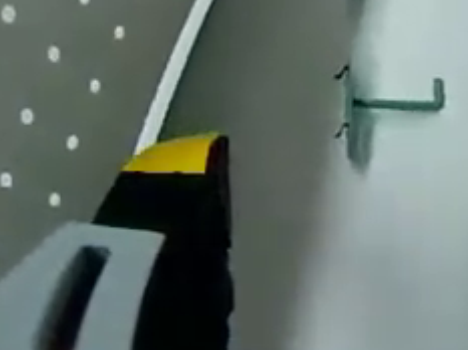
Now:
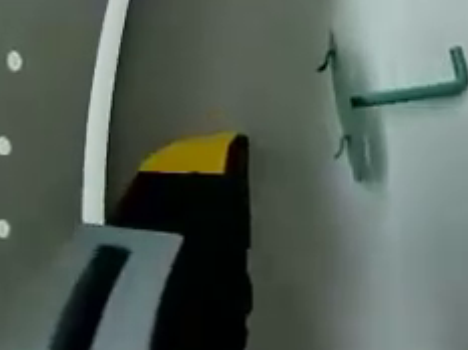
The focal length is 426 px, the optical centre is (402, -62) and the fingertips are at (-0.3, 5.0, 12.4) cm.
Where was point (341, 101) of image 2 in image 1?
[347, 100]
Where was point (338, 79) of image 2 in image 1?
[348, 85]
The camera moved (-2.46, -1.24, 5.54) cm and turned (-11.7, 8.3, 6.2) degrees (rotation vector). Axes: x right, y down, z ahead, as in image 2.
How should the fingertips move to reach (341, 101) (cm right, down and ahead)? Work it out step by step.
Same point in image 1: (347, 100)
Lens distortion: significant, but it mostly cancels in the depth
Without the rotation = (347, 100) rotated by (11.7, -8.3, -6.2) degrees = (300, 17)
Parallax in y = 17 − 101 = -84 px
Pixels from centre = 17 − (-62) = 79 px
Depth = (focal length × move down − pixels from centre × move ahead) ÷ parallax = (426 × (-1.24) − 79 × 5.54) ÷ (-84) = (-528.24 − 437.66) ÷ (-84) = -965.9 ÷ (-84) = 11.5 cm
Right of the camera ≈ -1.7 cm
Down from the camera ≈ 4.7 cm
From the fingertips = (right, down, depth) − fingertips = (-1.7, 4.7, 11.5) − (-0.3, 5.0, 12.4) = (-1.4, -0.3, -0.9) cm
Between the fingers? yes
